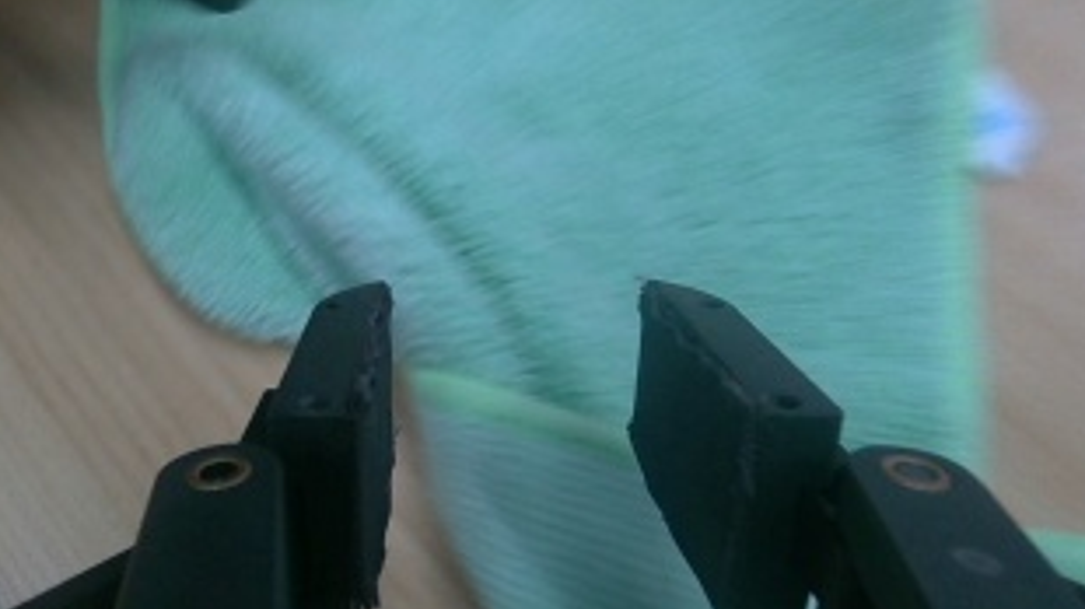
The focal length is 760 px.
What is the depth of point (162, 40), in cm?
22.6
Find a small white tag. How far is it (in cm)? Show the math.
Pixel: (999, 124)
Opposite edges: (976, 124), (1039, 128)
Size in pixels = √((1039 - 976)² + (128 - 124)²) = 63 px
True size ≈ 1.5 cm
Depth = focal length × true size / size in pixels = 760 × 1.5 / 63 = 18.1 cm
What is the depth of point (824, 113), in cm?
19.9
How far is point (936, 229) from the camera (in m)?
0.182
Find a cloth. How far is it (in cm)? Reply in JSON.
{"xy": [621, 106], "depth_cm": 20.5}
